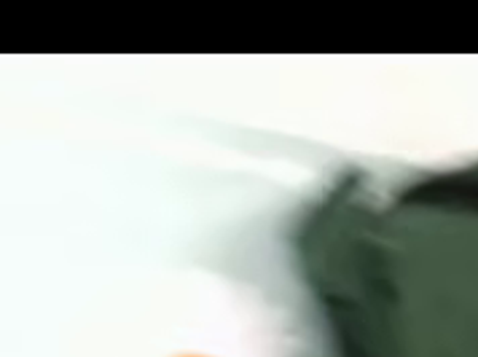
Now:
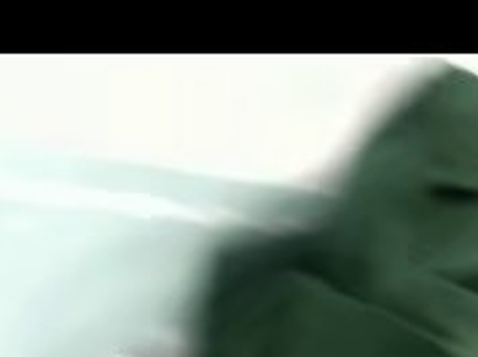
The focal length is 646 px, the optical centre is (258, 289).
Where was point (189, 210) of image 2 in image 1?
[174, 141]
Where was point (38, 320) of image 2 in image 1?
[18, 241]
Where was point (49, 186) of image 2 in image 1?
[27, 103]
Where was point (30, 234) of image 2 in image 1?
[8, 151]
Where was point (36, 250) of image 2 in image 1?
[14, 168]
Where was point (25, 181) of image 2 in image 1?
[2, 95]
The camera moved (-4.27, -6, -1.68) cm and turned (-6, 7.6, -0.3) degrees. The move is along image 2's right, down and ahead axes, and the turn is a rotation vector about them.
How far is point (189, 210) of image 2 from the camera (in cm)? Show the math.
Match in image 1: (174, 141)
Lens distortion: small
Corrected for the turn = (174, 141) rotated by (6, -7.6, 0.3) degrees = (82, 62)
Parallax in y = 62 - 210 = -148 px
Pixels from centre = 62 - 289 = -227 px
Depth = (focal length * move down - pixels from centre * move ahead) / parallax = (646 * (-6) - (-227) * (-1.68)) / (-148) = (-3876 - 381.36) / (-148) = -4257.36 / (-148) = 28.8 cm
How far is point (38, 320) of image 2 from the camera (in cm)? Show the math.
Match in image 1: (18, 241)
Lens distortion: small
Corrected for the turn = (18, 241) rotated by (6, -7.6, 0.3) degrees = (-89, 165)
Parallax in y = 165 - 320 = -155 px
Pixels from centre = 165 - 289 = -124 px
Depth = (focal length * move down - pixels from centre * move ahead) / parallax = (646 * (-6) - (-124) * (-1.68)) / (-155) = (-3876 - 208.32) / (-155) = -4084.32 / (-155) = 26.4 cm
